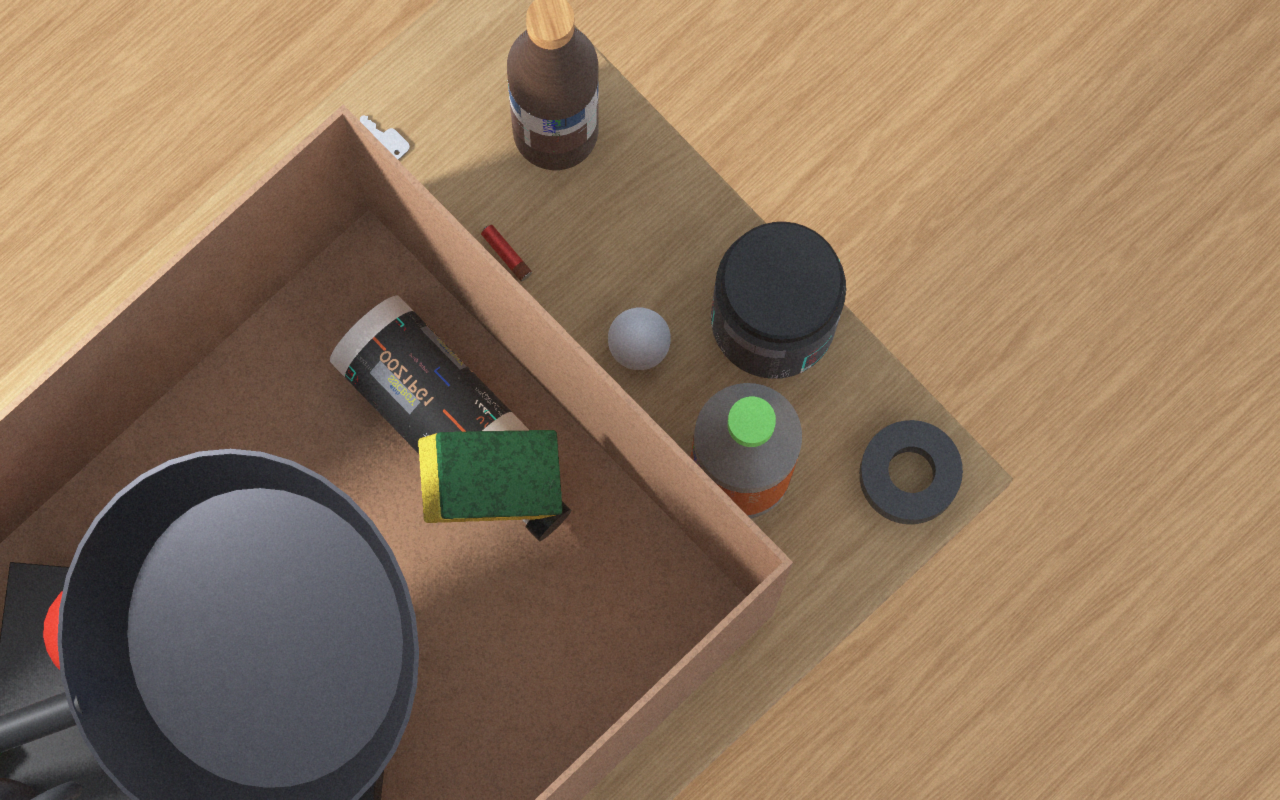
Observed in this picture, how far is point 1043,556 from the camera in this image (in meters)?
2.985

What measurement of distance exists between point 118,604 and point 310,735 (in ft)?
0.488

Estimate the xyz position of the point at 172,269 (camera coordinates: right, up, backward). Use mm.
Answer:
(-288, 80, -1882)

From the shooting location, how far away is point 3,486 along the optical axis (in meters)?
1.964

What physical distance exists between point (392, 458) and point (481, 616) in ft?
0.408

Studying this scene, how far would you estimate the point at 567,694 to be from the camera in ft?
6.696

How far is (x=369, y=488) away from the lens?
2.069 meters

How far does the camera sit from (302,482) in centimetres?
184.9

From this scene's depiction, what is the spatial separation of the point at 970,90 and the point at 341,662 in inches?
55.28

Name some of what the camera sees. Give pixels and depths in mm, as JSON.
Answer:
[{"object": "jar", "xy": [777, 300], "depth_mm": 1992}]

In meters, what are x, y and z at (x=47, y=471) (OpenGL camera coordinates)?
(-0.391, -0.047, -2.012)

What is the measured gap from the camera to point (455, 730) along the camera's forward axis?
6.676 feet

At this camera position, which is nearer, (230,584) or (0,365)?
(230,584)

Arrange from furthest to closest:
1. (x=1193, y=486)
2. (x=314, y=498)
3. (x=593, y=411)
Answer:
(x=1193, y=486)
(x=593, y=411)
(x=314, y=498)

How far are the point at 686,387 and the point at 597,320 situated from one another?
0.077 meters

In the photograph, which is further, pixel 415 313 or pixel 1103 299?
pixel 1103 299

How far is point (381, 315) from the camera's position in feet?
6.663

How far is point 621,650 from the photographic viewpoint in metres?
2.048
